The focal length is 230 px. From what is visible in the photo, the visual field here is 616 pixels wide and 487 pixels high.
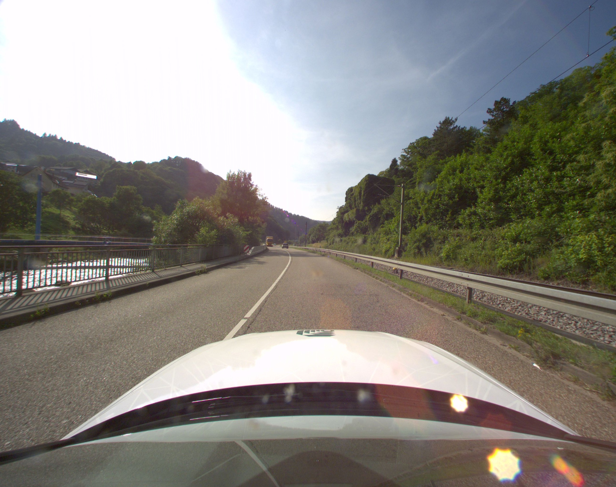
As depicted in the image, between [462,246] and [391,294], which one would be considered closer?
[391,294]

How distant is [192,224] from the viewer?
876 inches

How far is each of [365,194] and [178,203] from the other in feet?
124

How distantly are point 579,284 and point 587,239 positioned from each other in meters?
1.64

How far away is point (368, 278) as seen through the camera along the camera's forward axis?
10147mm

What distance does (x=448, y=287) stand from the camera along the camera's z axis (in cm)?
796

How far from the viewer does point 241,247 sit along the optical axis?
2738 centimetres

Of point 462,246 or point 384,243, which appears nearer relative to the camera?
point 462,246

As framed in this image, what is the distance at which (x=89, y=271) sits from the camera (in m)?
7.40

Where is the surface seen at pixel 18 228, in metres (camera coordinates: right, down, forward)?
(-76.93, -3.58, 60.45)

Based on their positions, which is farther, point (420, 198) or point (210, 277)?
point (420, 198)

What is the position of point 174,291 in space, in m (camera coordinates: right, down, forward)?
(-4.43, 1.56, 7.41)

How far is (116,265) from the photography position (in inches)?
332

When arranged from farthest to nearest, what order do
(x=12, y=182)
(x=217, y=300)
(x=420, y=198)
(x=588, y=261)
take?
1. (x=12, y=182)
2. (x=420, y=198)
3. (x=588, y=261)
4. (x=217, y=300)

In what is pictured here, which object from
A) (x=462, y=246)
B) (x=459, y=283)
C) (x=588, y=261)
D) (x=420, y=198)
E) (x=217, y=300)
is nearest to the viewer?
(x=459, y=283)

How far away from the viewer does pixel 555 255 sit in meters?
9.26

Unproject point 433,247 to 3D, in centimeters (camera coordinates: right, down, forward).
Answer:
(987, 41, 1879)

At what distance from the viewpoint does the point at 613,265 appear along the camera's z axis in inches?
295

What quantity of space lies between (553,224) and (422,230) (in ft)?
31.8

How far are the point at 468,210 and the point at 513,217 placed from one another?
326 centimetres

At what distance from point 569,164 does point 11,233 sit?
98.4 meters

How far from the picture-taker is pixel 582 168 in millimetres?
12244

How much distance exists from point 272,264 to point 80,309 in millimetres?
11847
